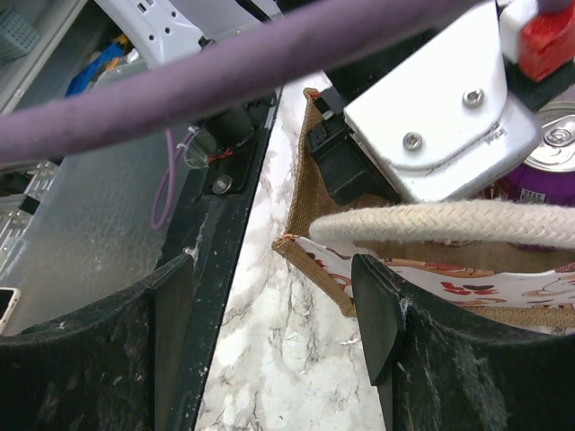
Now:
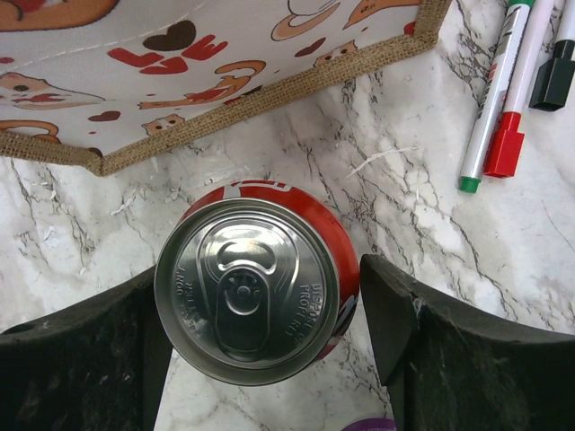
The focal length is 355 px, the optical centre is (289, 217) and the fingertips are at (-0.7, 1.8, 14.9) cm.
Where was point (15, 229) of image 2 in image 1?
[272, 323]
